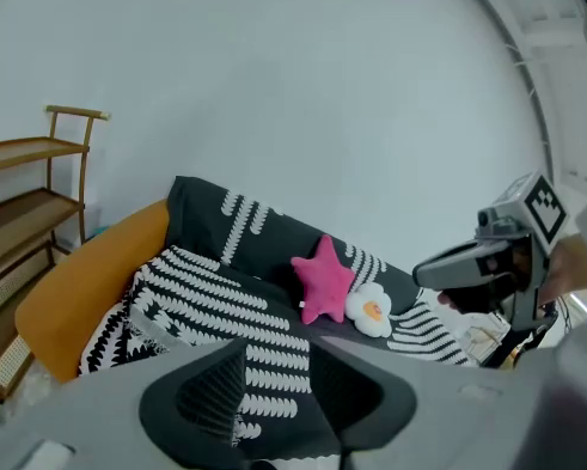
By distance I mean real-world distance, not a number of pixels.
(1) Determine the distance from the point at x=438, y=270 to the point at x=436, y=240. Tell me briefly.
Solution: About 121.3 centimeters apart.
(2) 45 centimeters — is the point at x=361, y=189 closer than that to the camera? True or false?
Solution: False
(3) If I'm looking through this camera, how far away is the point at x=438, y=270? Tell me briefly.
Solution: About 16.1 centimeters from the camera.
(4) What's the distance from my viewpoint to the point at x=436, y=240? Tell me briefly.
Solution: Approximately 105.6 centimeters.
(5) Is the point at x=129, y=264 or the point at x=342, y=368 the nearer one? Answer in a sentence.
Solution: That would be the point at x=342, y=368.
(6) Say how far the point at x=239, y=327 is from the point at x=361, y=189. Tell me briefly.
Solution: About 76.7 centimeters.
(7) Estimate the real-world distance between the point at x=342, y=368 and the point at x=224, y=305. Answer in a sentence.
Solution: It comes to 53.3 centimeters.
